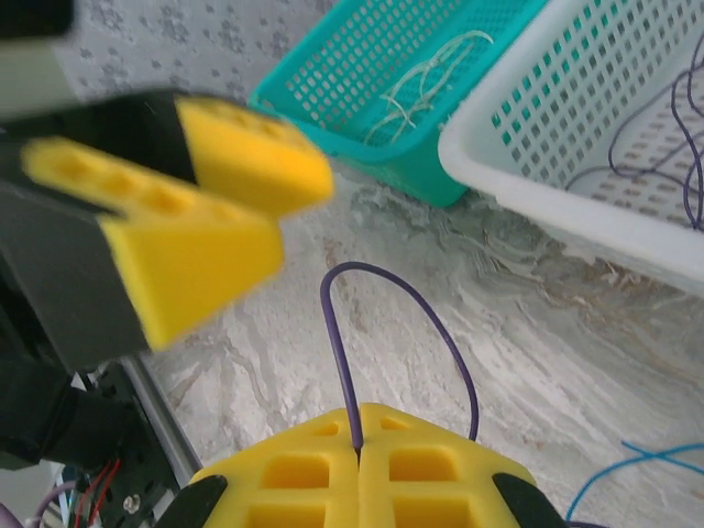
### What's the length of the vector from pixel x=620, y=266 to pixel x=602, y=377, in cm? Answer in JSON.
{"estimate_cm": 7.1}

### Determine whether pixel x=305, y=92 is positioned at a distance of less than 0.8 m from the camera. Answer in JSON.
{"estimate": true}

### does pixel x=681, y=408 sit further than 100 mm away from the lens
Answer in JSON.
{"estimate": true}

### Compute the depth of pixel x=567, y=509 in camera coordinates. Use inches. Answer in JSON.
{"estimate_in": 8.3}

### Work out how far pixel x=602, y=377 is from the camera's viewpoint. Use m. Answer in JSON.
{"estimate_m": 0.234}

